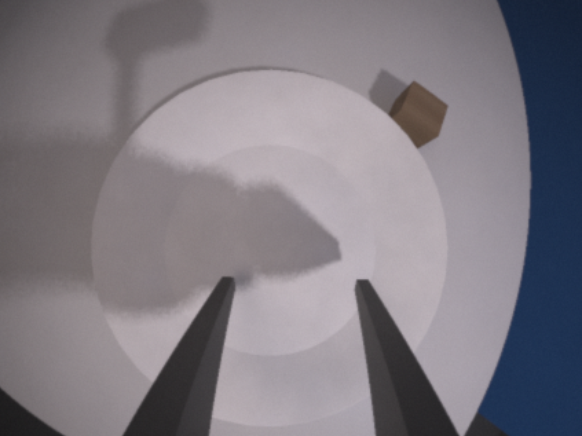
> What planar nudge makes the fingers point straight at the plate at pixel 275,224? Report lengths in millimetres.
left: 12 millimeters and up: 18 millimeters
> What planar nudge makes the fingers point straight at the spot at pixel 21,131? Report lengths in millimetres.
left: 268 millimeters and up: 113 millimeters
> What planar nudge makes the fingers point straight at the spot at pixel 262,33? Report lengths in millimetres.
left: 28 millimeters and up: 151 millimeters
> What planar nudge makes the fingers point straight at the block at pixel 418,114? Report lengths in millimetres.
right: 80 millimeters and up: 89 millimeters
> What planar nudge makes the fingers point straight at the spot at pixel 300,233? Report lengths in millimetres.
right: 3 millimeters and up: 13 millimeters
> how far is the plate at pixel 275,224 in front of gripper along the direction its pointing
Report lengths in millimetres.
34 millimeters
